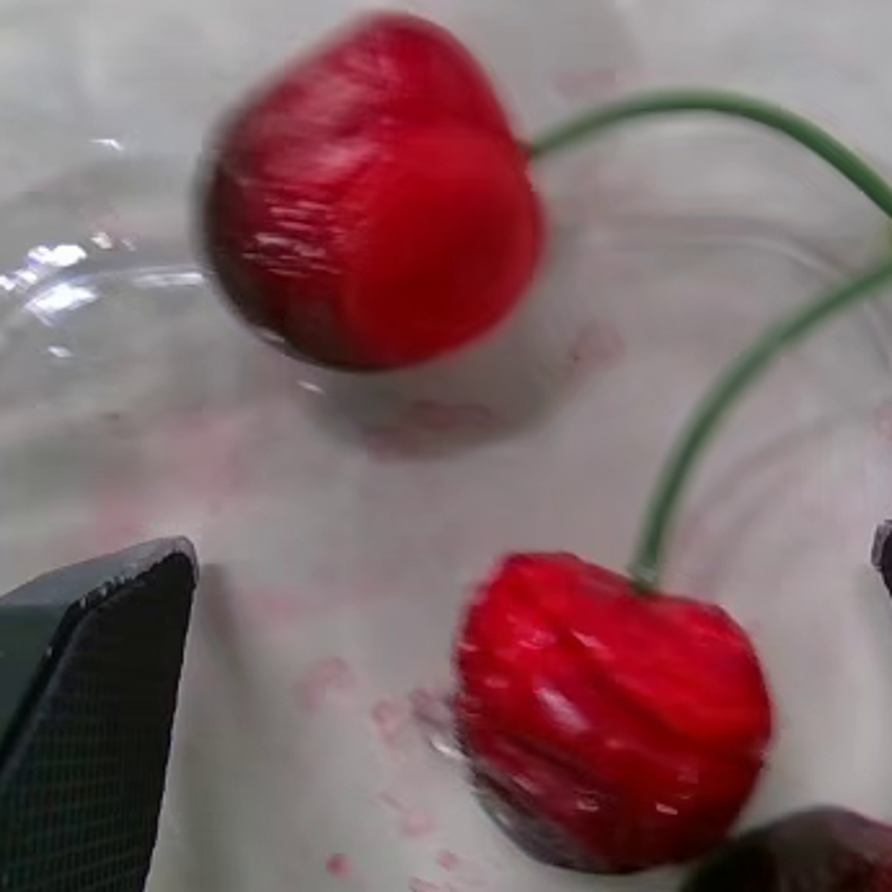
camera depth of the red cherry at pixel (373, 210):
0.089 m
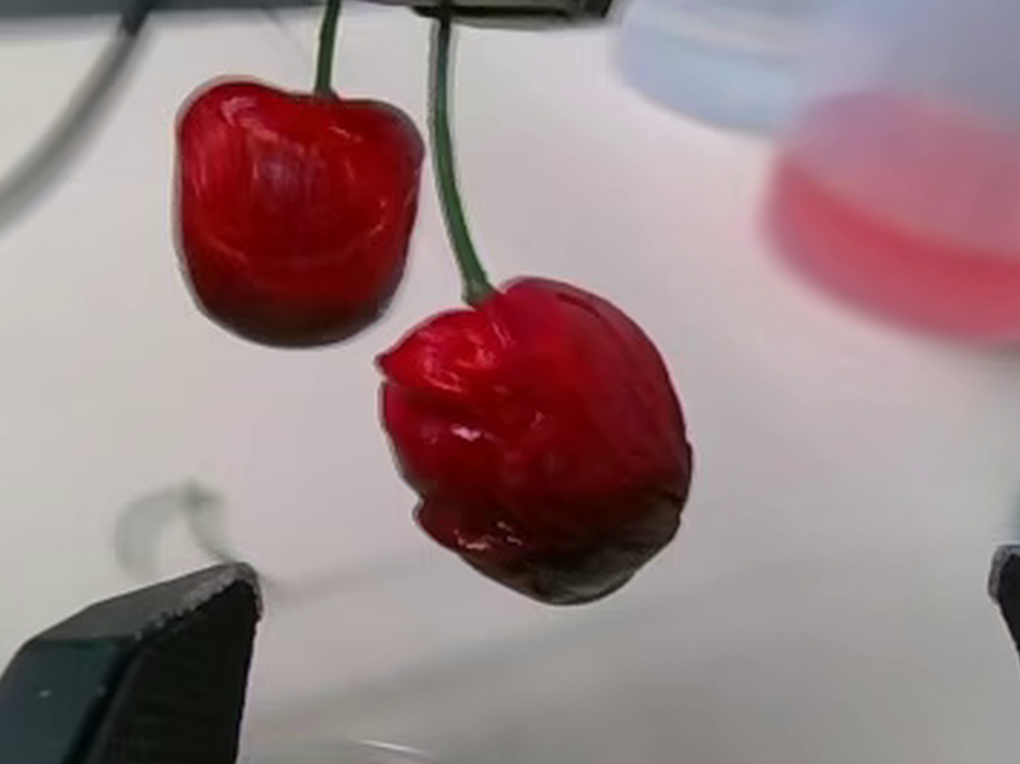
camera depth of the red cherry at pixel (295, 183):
0.115 m
